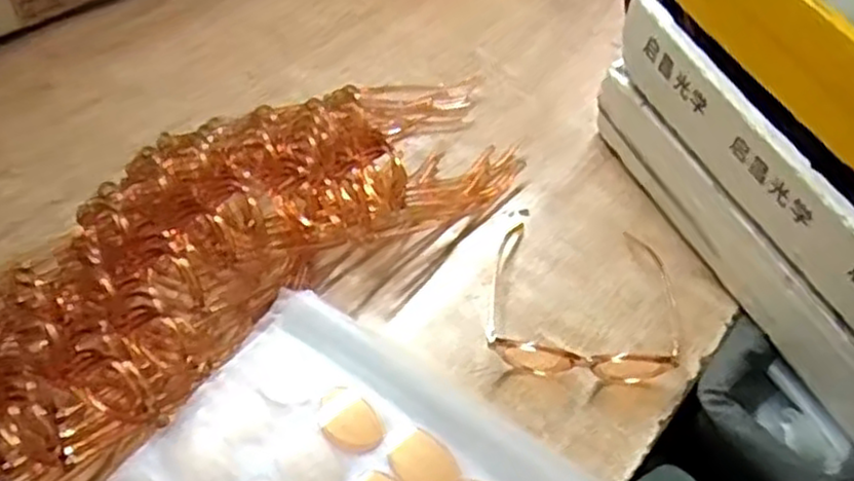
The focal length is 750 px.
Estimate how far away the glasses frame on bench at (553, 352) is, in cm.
62.2
